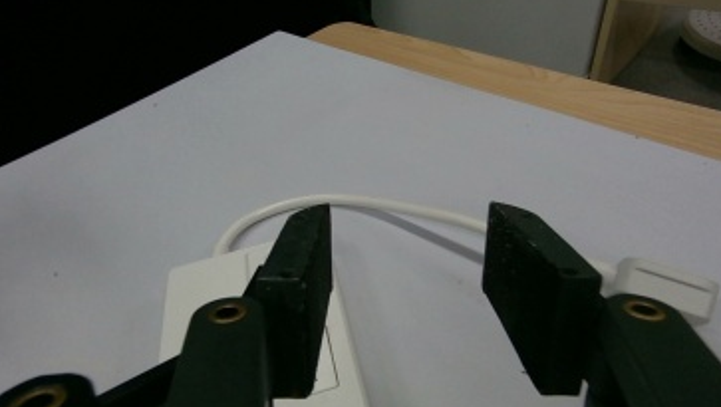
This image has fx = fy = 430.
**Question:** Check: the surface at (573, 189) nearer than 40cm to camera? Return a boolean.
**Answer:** True

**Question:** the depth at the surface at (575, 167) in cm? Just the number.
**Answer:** 27.8

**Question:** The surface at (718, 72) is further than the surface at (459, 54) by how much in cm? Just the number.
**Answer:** 90.9

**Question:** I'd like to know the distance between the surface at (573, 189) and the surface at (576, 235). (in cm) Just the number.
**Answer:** 3.9

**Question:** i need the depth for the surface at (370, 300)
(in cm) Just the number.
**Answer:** 22.7

